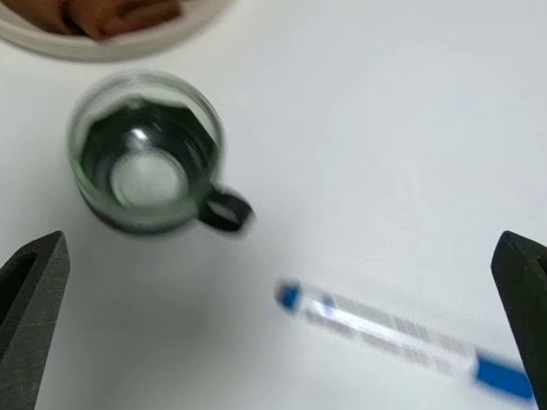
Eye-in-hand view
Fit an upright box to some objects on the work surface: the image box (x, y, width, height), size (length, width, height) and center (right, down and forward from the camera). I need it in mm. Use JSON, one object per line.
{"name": "glass cup", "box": [68, 71, 184, 163], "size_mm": [83, 82, 46], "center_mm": [-65, -21, 324]}

